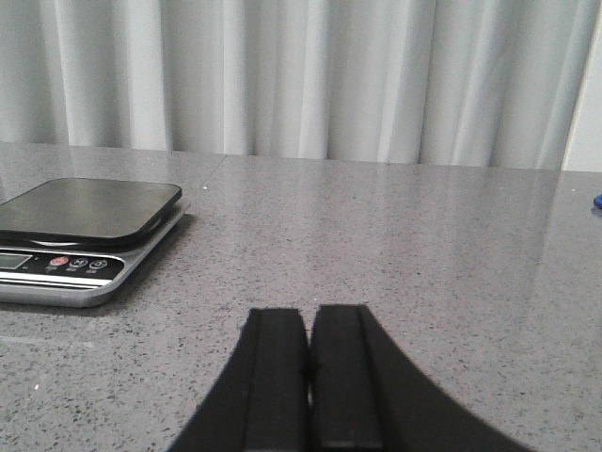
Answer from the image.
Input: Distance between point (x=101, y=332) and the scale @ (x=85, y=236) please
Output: 8.7 cm
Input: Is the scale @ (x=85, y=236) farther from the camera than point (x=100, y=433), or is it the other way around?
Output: the scale @ (x=85, y=236)
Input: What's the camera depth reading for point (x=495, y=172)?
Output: 75.3 cm
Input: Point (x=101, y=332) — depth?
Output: 29.8 cm
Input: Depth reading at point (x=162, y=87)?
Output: 76.2 cm
